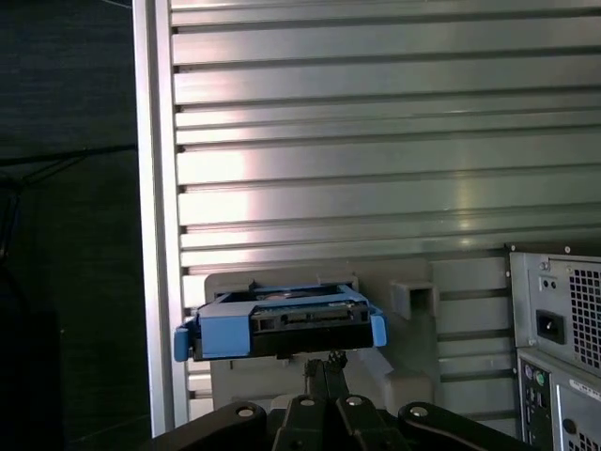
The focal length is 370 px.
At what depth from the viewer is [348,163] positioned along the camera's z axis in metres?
0.36

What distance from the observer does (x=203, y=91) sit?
364 mm

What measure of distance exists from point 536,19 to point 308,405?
0.44 m

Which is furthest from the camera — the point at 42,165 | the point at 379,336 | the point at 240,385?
the point at 42,165

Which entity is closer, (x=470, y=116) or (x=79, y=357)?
(x=470, y=116)

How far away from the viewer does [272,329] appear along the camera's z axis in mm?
205

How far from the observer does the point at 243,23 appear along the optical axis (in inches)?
14.45

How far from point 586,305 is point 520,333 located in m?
0.08

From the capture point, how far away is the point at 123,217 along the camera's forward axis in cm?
116.9

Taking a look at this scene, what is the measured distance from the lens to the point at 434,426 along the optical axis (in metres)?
0.10

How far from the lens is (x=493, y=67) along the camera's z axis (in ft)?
1.21

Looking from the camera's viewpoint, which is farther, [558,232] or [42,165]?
[42,165]

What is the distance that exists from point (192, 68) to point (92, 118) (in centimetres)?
100.9

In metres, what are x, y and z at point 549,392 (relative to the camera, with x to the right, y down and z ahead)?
(0.209, 0.136, 0.308)

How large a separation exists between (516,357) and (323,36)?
36.5 centimetres

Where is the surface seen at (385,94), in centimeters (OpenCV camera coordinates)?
(8.4, -13.4, 36.8)

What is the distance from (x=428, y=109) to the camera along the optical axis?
1.208 ft

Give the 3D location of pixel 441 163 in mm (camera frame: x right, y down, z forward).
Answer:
(140, -66, 367)

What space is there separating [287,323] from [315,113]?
23.2 centimetres

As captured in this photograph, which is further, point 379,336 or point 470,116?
point 470,116

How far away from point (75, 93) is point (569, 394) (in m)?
1.42

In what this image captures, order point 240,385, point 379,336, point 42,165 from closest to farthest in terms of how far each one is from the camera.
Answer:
point 379,336 → point 240,385 → point 42,165

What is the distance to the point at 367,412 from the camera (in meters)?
0.11
